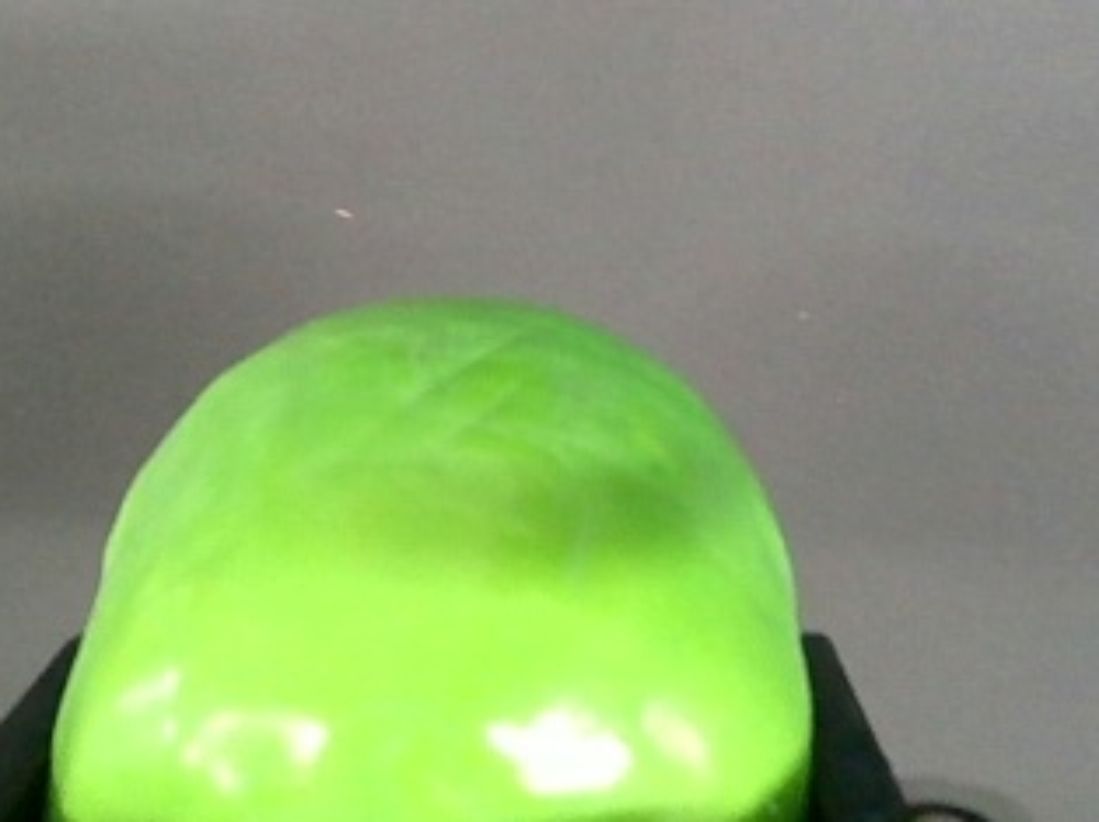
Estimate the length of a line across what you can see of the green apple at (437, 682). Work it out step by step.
True size ≈ 6.9 cm
Edge pixels: (71, 682), (803, 682)
Size in pixels = 803 - 71 = 732 px
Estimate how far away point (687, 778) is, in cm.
11.9
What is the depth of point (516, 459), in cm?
13.5
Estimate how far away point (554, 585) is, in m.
0.124
